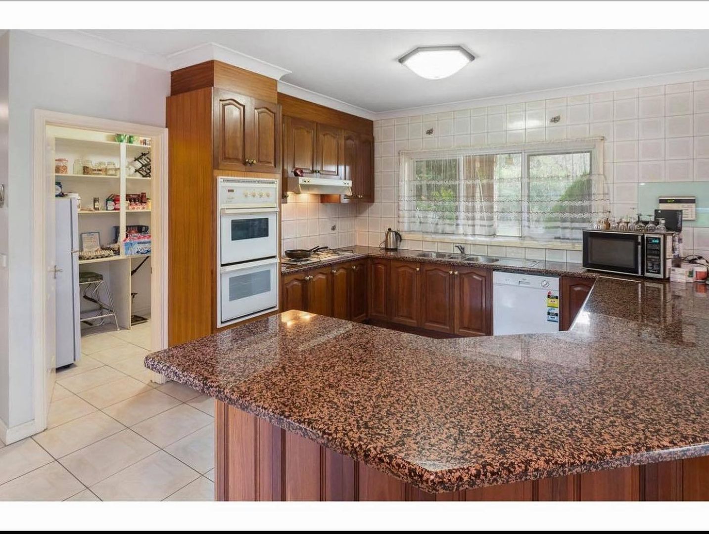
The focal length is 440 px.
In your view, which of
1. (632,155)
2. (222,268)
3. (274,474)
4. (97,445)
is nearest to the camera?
(274,474)

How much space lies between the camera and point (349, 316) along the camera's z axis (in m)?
4.35

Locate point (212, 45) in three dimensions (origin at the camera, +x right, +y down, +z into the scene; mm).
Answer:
(-910, -1414, 2828)

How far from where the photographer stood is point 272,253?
343cm

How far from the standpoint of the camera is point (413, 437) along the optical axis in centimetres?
88

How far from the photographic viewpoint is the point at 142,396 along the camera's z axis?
3.14 metres

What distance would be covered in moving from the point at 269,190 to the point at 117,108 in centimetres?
111

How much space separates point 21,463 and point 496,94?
171 inches

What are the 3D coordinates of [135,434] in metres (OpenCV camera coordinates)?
(-1.30, 0.99, 2.63)

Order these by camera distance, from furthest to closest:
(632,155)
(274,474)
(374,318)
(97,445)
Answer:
(374,318), (632,155), (97,445), (274,474)

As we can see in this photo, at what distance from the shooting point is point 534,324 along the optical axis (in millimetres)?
3686

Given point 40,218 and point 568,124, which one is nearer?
point 40,218

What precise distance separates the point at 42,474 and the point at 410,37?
311cm

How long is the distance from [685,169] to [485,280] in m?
1.72

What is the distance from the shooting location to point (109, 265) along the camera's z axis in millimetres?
4922

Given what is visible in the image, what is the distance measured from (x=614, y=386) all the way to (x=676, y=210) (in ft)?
9.94

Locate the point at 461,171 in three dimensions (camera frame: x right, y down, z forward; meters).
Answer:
(1.09, -0.97, 4.50)

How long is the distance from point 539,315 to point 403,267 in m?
1.32

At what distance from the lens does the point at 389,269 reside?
4473mm

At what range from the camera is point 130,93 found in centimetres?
292

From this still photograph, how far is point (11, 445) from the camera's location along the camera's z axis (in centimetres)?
247

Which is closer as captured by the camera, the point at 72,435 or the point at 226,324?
the point at 72,435

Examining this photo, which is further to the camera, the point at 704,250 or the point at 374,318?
the point at 374,318
